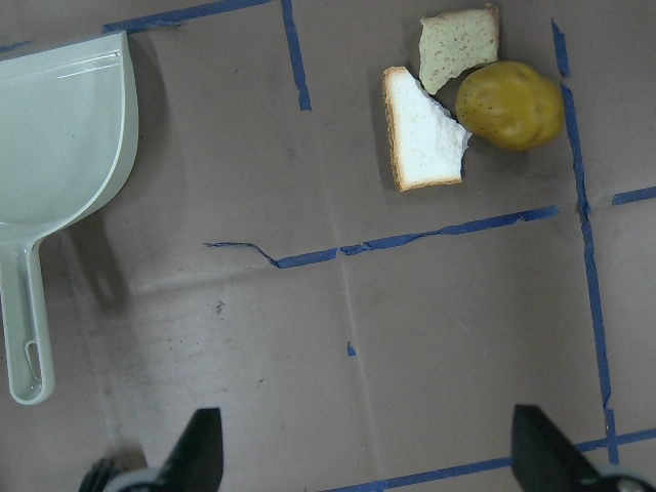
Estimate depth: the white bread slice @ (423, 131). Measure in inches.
16.7 inches.

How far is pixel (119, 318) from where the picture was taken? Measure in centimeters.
45.8 centimeters.

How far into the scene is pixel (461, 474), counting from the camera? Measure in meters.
0.475 meters.

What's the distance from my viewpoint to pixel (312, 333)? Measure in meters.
0.460 meters.

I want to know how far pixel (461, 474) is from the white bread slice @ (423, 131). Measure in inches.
13.3 inches.

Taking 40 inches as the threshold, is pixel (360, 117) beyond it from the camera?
No.

